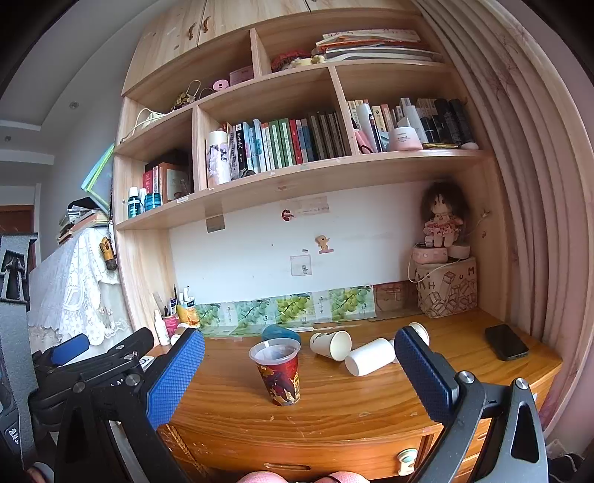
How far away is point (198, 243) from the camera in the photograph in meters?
0.861

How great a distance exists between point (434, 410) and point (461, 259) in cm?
69.2

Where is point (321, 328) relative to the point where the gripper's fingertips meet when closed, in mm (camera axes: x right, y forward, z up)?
(64, 590, -178)

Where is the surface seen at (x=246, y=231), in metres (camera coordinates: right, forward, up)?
(-0.201, 0.822, 0.113)

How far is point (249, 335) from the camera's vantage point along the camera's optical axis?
751 millimetres

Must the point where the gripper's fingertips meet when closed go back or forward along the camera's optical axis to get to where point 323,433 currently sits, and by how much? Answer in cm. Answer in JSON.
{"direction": "forward", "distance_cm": 15.1}

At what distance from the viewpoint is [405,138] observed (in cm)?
41.4

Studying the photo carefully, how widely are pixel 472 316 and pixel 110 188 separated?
4.199 feet

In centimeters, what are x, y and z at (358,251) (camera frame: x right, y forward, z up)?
(19.4, 76.5, 3.7)

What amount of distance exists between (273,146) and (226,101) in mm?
204

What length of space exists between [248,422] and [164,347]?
0.552 metres

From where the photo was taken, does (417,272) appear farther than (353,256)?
No

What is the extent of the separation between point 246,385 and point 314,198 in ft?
2.003

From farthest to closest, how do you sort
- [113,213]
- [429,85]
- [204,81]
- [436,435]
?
1. [204,81]
2. [113,213]
3. [429,85]
4. [436,435]

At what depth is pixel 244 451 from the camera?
29.7 centimetres

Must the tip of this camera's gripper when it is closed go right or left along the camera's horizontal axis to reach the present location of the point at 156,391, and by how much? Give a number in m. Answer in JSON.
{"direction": "left", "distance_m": 0.058}

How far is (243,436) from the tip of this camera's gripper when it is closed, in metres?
0.305

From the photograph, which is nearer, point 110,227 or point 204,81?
point 110,227

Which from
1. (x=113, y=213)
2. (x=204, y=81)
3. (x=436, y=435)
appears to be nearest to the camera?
(x=436, y=435)

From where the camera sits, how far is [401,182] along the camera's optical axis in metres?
0.707

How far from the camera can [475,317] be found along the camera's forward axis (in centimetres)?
51.5

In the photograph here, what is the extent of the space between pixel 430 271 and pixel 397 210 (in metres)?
0.246

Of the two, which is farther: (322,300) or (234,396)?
(322,300)

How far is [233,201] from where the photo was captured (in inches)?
25.95

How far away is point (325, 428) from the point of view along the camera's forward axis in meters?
0.288

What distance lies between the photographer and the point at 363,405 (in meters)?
0.329

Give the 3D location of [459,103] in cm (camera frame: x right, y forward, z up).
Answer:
(44.0, 40.5, 44.0)
